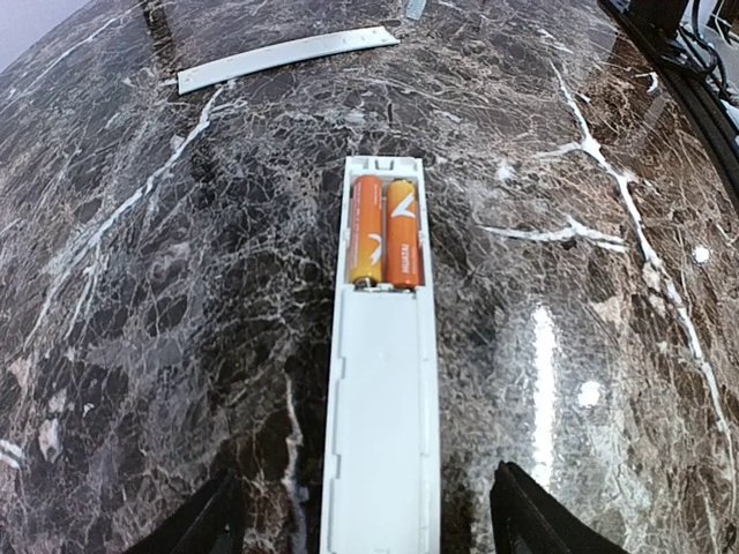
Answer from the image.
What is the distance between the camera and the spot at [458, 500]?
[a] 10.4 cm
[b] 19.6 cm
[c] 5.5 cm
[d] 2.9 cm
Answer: [a]
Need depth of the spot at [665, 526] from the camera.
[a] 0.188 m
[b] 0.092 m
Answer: [b]
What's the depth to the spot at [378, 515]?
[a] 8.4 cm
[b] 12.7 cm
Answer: [a]
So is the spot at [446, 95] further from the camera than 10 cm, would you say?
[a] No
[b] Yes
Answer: [b]
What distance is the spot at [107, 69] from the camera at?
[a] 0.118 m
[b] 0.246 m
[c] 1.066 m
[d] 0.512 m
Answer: [b]
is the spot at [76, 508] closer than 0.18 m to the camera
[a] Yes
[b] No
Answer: [a]
